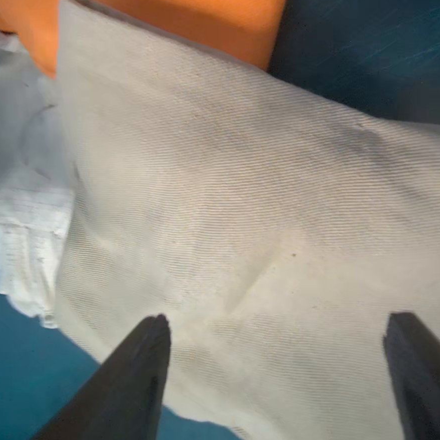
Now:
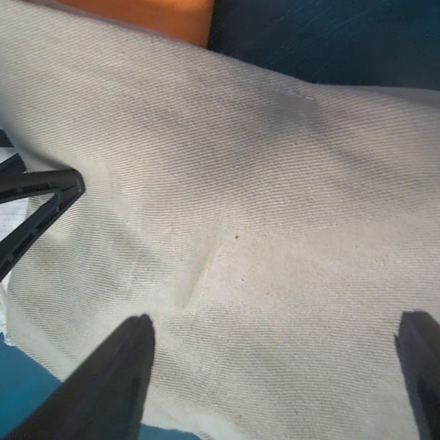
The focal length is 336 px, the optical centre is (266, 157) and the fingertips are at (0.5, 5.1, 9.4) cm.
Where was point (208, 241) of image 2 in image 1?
[265, 257]
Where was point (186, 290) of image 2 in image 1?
[235, 297]
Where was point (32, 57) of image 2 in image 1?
[109, 68]
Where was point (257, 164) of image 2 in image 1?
[321, 191]
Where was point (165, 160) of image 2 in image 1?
[232, 181]
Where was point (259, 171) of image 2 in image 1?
[322, 198]
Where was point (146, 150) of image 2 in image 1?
[214, 168]
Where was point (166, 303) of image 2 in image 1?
[214, 308]
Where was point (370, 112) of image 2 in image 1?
[433, 152]
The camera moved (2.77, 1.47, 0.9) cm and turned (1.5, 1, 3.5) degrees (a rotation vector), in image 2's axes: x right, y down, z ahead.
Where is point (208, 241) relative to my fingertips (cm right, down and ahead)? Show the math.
In image 1: (265, 257)
Lens distortion: small
Corrected for the turn = (265, 257) rotated by (-1.5, -1, -3.5) degrees = (266, 267)
Disparity in x = 266 - 208 = 58 px
Pixels from centre = 266 - 266 = 0 px
Depth = (focal length × move right - pixels from centre × move ahead) / disparity = (336 × 2.77 - 0 × 0.9) / 58 = (930.72 - 0) / 58 = 930.72 / 58 = 16.0 cm
Right of the camera ≈ -2.8 cm
Down from the camera ≈ 3.8 cm
Offset = (right, down, depth) - fingertips = (-2.8, 3.8, 16.0) - (0.5, 5.1, 9.4) = (-3.3, -1.3, 6.6) cm
Between the fingers? no
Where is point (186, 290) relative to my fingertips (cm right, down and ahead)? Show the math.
In image 1: (235, 297)
Lens distortion: small
Corrected for the turn = (235, 297) rotated by (-1.5, -1, -3.5) degrees = (238, 310)
Disparity in x = 238 - 186 = 52 px
Pixels from centre = 238 - 266 = -28 px
Depth = (focal length × move right - pixels from centre × move ahead) / disparity = (336 × 2.77 - (-28) × 0.9) / 52 = (930.72 - (-25.2)) / 52 = 955.92 / 52 = 18.4 cm
Right of the camera ≈ -4.4 cm
Down from the camera ≈ 6.8 cm
Offset = (right, down, depth) - fingertips = (-4.4, 6.8, 18.4) - (0.5, 5.1, 9.4) = (-4.9, 1.7, 9.0) cm
Between the fingers? no
